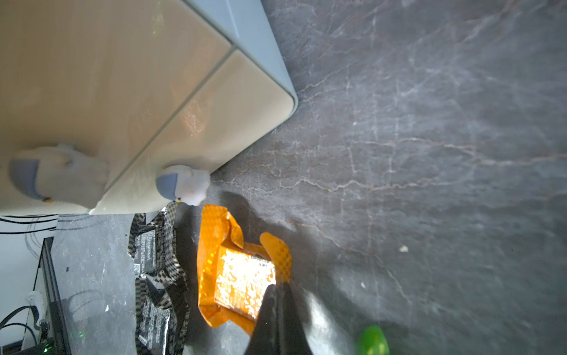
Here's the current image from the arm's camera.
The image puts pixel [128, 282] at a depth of 23 cm.
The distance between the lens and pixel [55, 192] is 8 cm.
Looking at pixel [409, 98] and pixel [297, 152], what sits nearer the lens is pixel [409, 98].
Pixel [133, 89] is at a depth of 8 cm.
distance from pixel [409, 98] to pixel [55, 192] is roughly 16 cm
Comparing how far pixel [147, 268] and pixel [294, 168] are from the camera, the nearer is pixel [294, 168].
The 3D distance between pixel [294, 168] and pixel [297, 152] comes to 1 cm.
